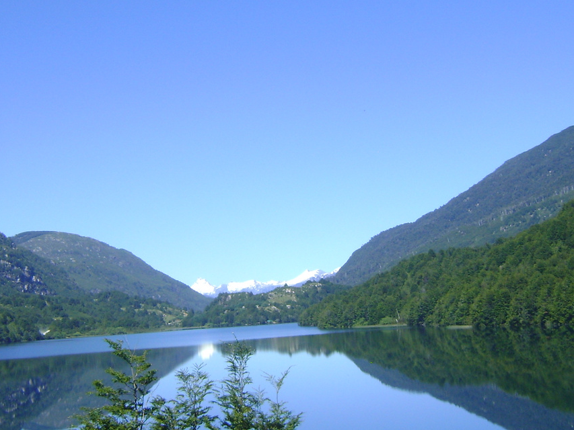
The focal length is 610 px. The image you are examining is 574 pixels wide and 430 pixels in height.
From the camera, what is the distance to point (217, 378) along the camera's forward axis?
53.1 metres

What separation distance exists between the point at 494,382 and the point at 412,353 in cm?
2623

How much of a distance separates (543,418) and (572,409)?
98.1 inches

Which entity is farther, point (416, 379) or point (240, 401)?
point (416, 379)

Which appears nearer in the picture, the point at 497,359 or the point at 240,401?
the point at 240,401

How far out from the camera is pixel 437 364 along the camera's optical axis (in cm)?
6494

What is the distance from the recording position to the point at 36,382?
223ft

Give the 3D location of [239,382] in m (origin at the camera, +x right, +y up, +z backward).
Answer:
(-1.75, -6.17, -22.25)

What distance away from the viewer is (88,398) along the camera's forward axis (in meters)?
53.5

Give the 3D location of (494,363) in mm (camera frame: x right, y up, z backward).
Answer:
(20224, -14693, -61431)

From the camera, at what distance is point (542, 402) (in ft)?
140

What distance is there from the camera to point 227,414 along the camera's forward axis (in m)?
21.2

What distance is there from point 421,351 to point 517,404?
1389 inches

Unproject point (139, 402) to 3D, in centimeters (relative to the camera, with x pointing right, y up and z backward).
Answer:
(-523, -667, -2121)

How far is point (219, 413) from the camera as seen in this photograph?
1392 inches

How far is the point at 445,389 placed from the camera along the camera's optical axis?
51357 mm

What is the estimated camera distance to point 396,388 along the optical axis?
2118 inches

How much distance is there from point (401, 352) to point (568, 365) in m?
26.1

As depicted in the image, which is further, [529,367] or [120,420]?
[529,367]

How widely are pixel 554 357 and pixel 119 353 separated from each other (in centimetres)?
5181

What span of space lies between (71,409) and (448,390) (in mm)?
31052
